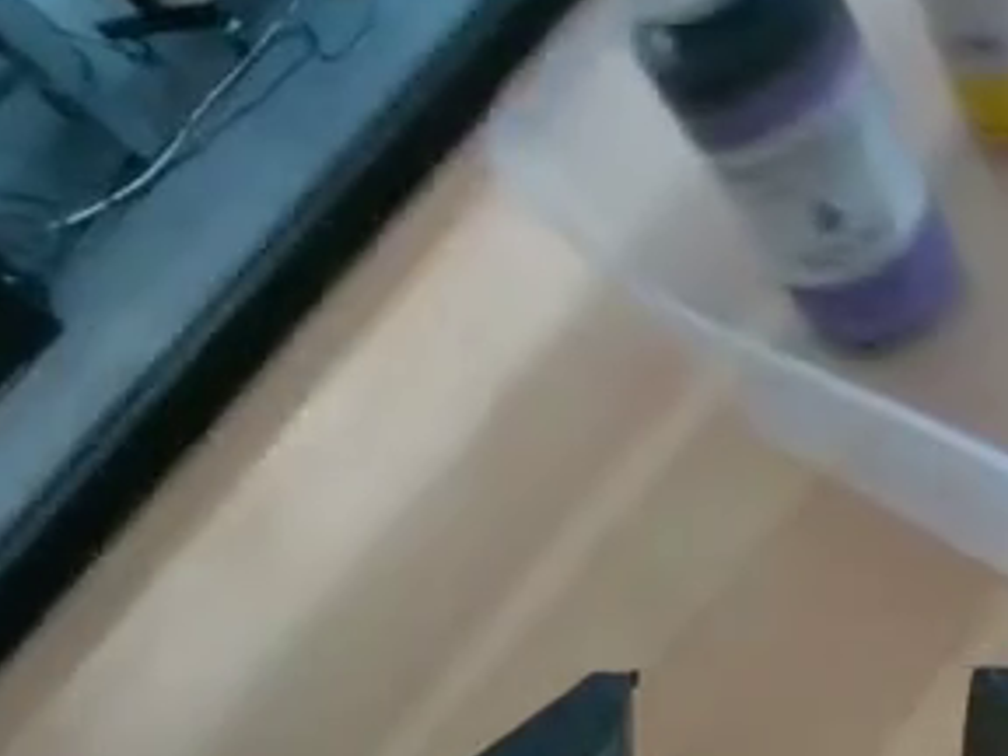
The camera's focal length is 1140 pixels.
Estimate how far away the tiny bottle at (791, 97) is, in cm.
20.2
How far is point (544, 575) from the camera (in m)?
0.256
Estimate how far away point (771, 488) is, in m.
0.240
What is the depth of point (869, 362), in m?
0.245
